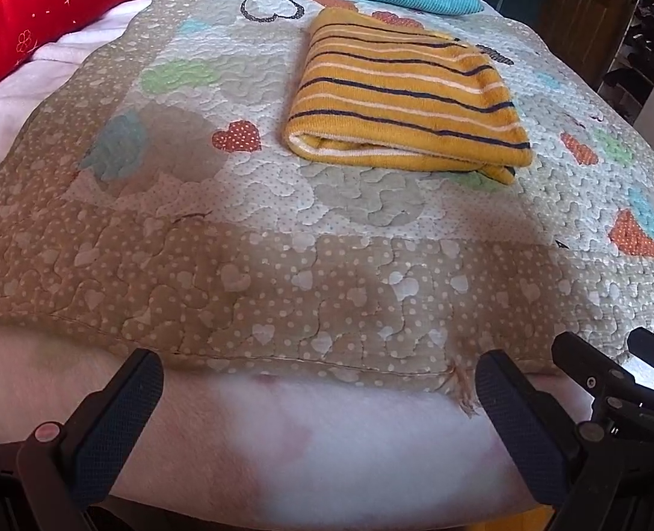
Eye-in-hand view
<question>Tell me the distance from the viewpoint to the surface at x=293, y=21. (Unit: cm) A rough figure will do. Tell me briefly.</question>
<answer>I'd say 47 cm.</answer>
<question>Find the distance between the surface at x=64, y=53 and the camera. (Unit: cm) A rough figure will do. Tell me briefly.</question>
<answer>35 cm or so.</answer>
<question>Compared with the surface at x=614, y=83, is the surface at x=38, y=162 closer to the camera? (Y/N)</question>
<answer>Y</answer>
<question>More than 8 cm between the camera and the surface at x=409, y=441? (Y/N)</question>
<answer>Y</answer>
<question>Need depth of the surface at x=564, y=239 from the camera. (Unit: cm) A rough figure will do. Tell me briefly.</question>
<answer>26 cm or so.</answer>
<question>What distance separates the surface at x=72, y=168 from the camera? (Unit: cm) A rough figure will do. Tell me briefly.</question>
<answer>It's about 23 cm away.</answer>
<question>What's the as-the-crow-flies distance from the surface at x=614, y=83 to the surface at x=72, y=168? (Unit: cm) A rough figure will do. Tell me briefly.</question>
<answer>It comes to 265 cm.</answer>
